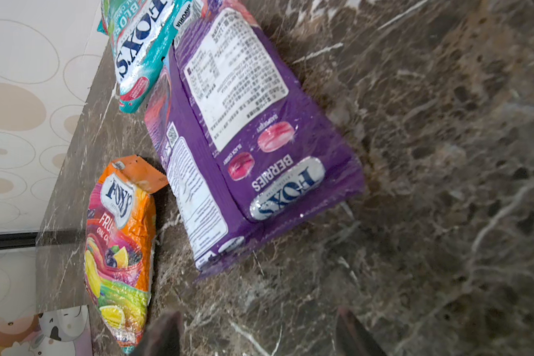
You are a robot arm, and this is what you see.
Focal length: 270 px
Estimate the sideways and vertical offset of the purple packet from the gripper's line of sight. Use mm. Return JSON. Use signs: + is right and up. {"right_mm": -3, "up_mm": 43}
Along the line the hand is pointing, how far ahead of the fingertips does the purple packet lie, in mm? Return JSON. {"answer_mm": 67}
